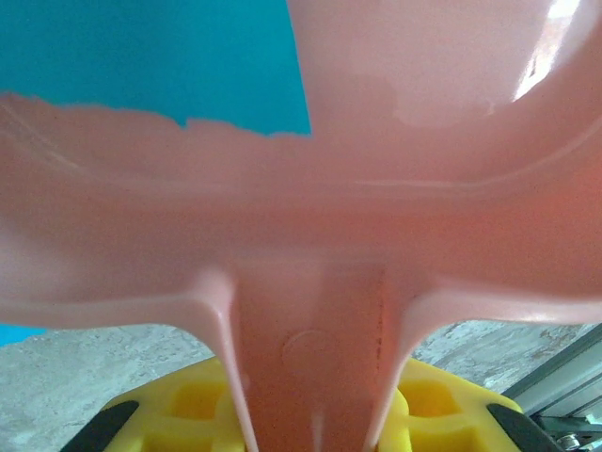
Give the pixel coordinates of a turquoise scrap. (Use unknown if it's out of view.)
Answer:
(150, 56)
